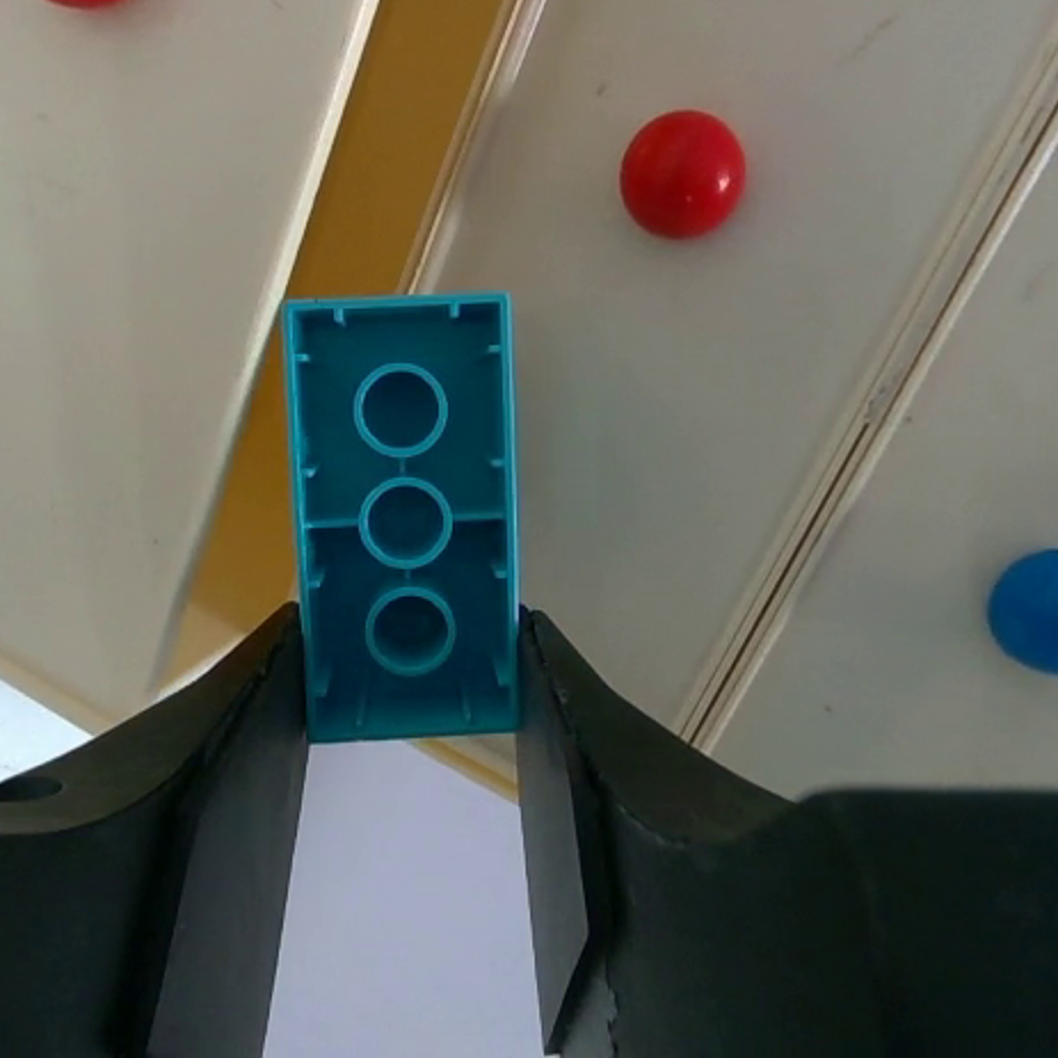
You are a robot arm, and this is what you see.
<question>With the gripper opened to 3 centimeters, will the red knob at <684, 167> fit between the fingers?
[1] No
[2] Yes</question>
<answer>2</answer>
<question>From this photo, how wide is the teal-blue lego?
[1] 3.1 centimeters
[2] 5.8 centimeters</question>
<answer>1</answer>
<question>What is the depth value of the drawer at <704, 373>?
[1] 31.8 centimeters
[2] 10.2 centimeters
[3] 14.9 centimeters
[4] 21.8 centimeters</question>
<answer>3</answer>
